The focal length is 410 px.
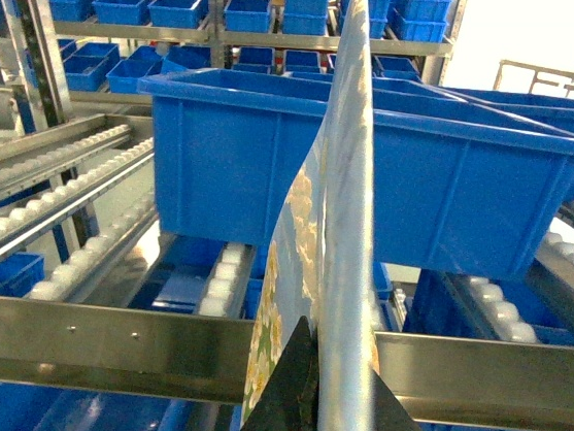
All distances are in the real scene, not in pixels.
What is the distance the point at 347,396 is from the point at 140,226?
0.57m

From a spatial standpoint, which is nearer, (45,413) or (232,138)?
(232,138)

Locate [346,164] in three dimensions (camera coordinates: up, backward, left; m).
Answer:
(0.010, -0.082, -0.012)

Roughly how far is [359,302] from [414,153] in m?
0.39

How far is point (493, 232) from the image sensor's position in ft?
1.51

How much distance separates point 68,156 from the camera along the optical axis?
0.95m

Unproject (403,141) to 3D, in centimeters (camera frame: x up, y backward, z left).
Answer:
(7.5, -42.8, -12.0)

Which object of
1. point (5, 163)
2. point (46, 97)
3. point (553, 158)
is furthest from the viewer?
point (46, 97)

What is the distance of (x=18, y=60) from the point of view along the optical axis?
98.1 centimetres

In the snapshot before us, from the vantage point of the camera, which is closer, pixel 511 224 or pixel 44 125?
pixel 511 224

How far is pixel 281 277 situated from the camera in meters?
0.15

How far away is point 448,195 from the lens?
0.45 m

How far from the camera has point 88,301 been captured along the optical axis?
444 millimetres

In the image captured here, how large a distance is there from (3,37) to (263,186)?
3.003 feet

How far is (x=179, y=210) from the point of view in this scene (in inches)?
19.00

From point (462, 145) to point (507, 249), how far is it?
5.35 inches

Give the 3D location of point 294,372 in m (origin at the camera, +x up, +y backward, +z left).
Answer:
(-0.029, -0.075, -0.001)

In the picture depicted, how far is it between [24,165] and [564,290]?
0.95m

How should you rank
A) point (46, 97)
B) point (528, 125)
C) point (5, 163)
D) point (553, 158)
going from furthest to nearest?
point (46, 97) → point (5, 163) → point (528, 125) → point (553, 158)

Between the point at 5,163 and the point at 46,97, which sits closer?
the point at 5,163

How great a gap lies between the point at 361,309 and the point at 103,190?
848mm

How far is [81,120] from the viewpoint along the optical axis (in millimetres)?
1133

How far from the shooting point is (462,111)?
698 mm
